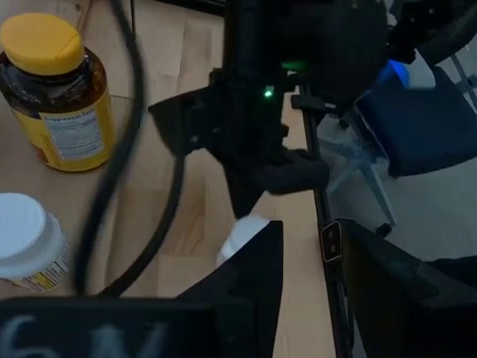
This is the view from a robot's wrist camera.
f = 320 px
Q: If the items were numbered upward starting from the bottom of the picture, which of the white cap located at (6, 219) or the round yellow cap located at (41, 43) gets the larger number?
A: the round yellow cap
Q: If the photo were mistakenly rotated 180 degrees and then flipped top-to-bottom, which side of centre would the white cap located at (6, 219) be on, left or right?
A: right
